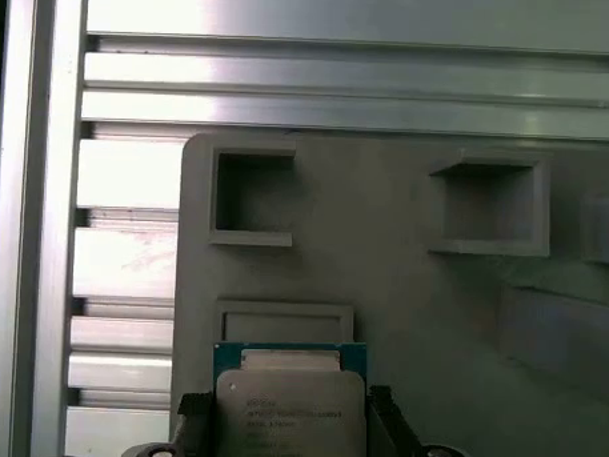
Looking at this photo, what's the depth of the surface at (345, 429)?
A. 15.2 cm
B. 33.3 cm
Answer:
A
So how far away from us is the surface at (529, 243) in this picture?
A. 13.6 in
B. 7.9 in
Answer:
B
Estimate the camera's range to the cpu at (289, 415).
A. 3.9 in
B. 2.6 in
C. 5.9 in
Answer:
C
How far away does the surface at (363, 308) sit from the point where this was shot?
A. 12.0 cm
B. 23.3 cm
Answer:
B
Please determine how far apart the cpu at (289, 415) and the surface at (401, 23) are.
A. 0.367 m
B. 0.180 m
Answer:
B
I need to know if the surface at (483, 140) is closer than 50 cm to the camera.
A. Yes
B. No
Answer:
A
